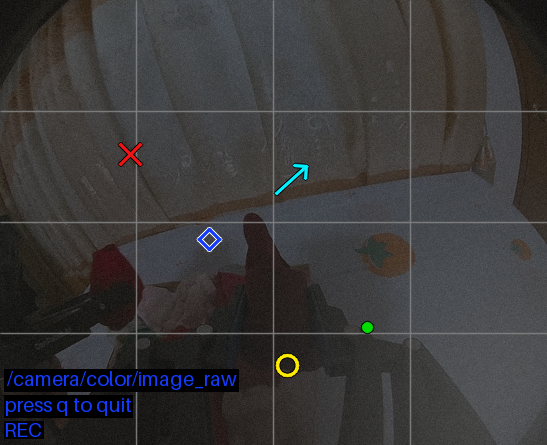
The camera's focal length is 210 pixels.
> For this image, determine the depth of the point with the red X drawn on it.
0.401 metres
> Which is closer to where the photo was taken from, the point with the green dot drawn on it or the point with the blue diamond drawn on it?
the point with the green dot drawn on it
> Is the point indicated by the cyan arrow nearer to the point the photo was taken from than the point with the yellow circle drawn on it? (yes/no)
no
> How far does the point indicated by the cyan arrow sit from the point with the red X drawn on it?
0.428 metres
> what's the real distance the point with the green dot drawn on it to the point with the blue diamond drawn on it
0.361 metres
